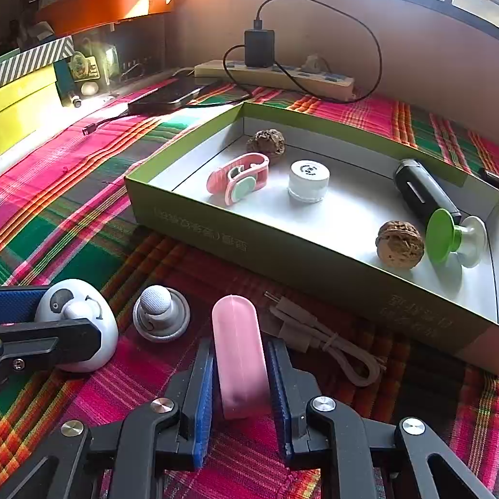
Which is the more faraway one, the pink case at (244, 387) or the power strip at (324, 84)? The power strip
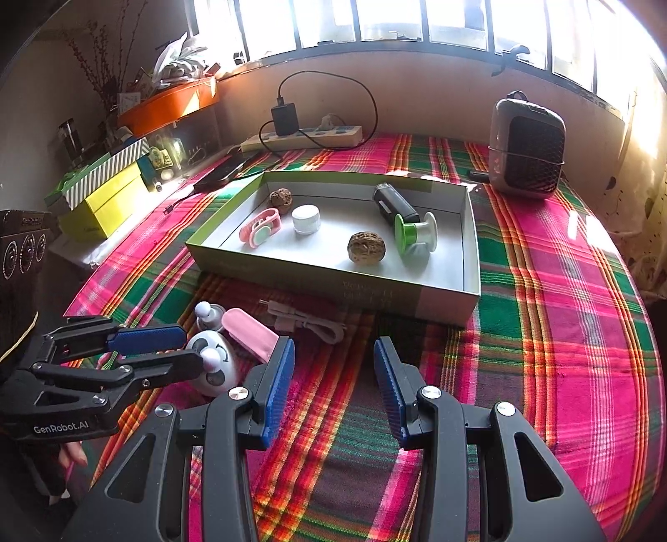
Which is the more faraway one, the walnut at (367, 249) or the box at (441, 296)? The walnut
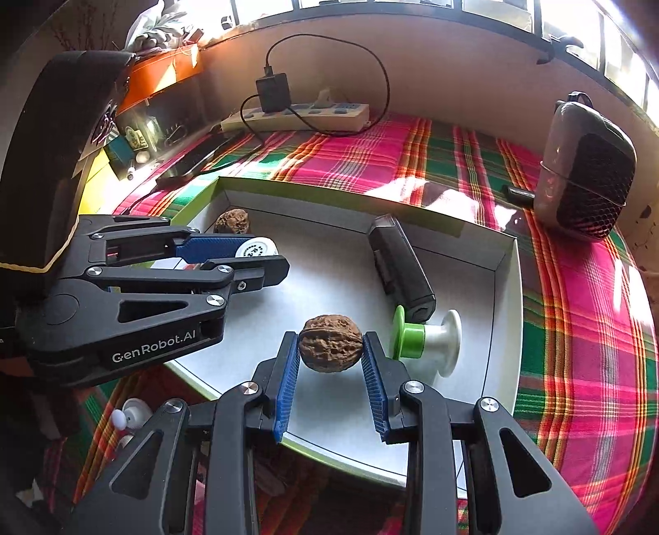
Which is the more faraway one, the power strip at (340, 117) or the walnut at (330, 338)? The power strip
